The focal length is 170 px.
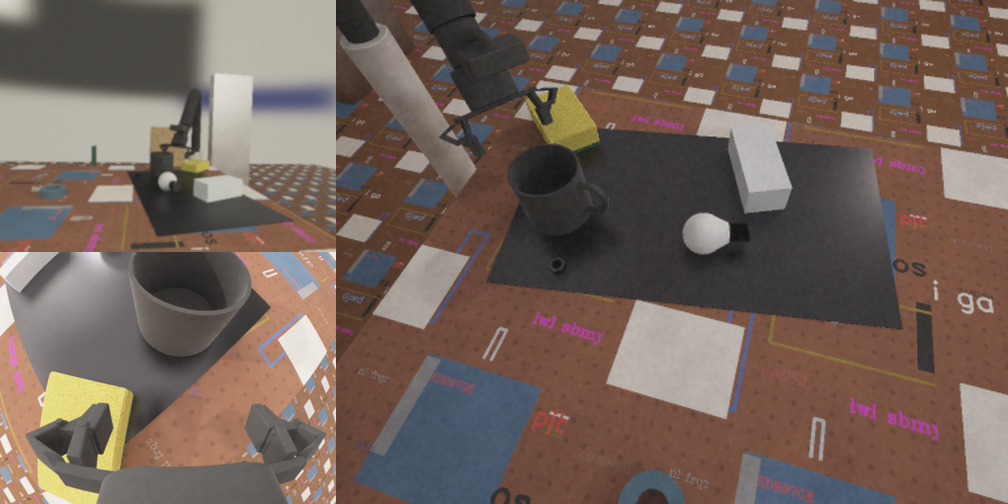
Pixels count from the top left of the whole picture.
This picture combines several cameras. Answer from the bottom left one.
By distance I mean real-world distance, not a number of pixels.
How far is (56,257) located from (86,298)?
14.0 cm

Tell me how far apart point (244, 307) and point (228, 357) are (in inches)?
3.02

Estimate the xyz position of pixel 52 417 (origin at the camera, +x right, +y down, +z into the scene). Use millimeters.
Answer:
(-96, 33, 113)

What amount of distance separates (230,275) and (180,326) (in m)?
0.075

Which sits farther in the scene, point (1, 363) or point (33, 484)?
point (33, 484)

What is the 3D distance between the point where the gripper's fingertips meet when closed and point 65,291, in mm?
218

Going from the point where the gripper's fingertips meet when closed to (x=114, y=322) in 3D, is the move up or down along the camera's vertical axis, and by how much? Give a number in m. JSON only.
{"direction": "up", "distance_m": 0.087}

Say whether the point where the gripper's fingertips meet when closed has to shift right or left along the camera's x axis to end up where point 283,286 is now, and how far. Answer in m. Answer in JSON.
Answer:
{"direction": "right", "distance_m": 0.187}

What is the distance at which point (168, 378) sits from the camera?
0.538 ft

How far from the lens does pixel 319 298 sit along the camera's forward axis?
214 mm

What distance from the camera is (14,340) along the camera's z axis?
0.160 metres

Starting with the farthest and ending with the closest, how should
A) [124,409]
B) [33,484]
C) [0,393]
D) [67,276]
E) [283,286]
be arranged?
1. [33,484]
2. [283,286]
3. [67,276]
4. [0,393]
5. [124,409]

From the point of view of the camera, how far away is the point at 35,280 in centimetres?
17.7

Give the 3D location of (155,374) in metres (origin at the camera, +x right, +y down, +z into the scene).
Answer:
(-0.012, -0.004, 0.164)

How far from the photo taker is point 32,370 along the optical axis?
156 millimetres

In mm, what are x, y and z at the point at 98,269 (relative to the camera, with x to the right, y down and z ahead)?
(-97, -152, 183)

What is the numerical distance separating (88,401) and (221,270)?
161 mm

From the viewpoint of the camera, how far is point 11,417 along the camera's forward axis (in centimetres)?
14.3

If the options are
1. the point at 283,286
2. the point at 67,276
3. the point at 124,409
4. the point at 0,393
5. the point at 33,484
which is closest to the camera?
the point at 124,409

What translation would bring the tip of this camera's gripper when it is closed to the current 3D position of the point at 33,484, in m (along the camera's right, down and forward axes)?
(-0.930, 0.708, 0.604)

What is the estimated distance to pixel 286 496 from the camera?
800 mm

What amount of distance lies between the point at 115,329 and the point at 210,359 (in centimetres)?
10.7

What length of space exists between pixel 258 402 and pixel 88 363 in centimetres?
19.0

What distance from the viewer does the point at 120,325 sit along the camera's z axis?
6.71 inches

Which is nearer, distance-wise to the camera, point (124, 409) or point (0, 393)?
point (124, 409)

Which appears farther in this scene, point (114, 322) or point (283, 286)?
point (283, 286)

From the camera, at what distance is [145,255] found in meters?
0.110
